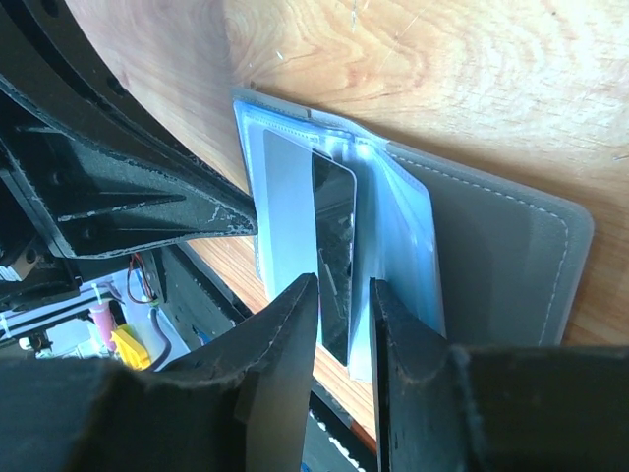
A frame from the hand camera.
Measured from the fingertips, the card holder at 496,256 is 2 inches away.
